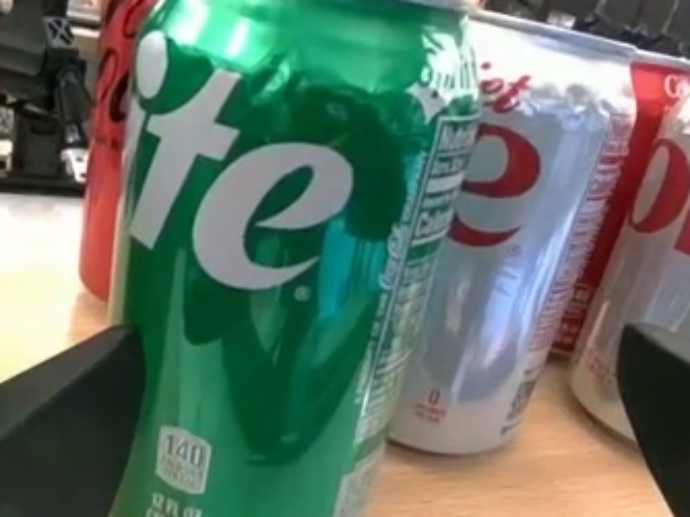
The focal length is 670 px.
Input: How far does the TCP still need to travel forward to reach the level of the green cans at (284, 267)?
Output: 0.008 meters.
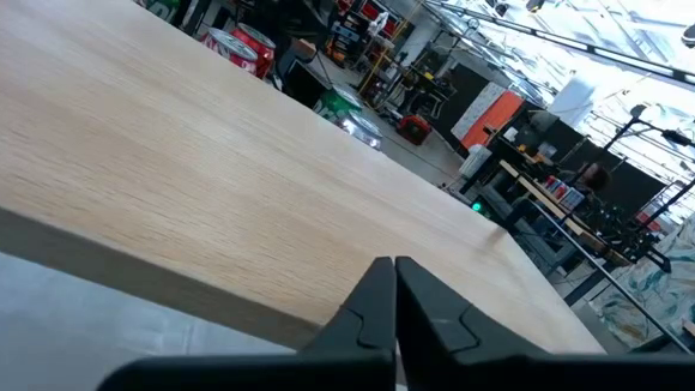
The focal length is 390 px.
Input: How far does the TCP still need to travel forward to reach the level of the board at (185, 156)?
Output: 0.028 meters.
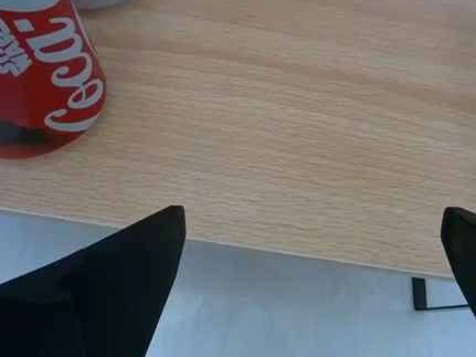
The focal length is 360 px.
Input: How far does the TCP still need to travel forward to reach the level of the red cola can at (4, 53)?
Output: 0.008 meters.
